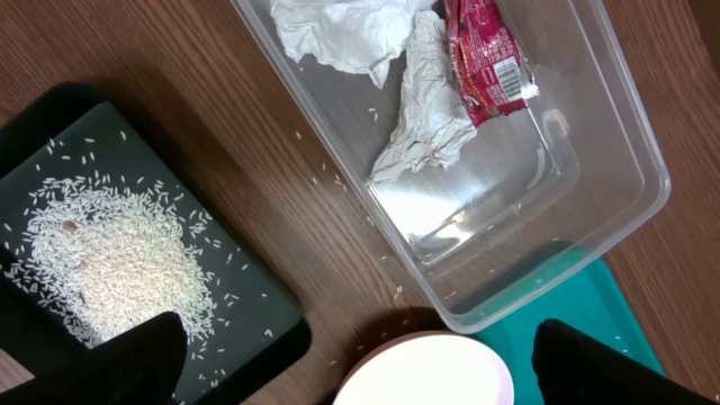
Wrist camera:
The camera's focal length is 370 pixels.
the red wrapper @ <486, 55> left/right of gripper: right
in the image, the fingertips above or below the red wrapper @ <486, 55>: below
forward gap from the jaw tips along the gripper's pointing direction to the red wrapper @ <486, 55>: 0.234 meters
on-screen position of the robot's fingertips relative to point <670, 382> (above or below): above
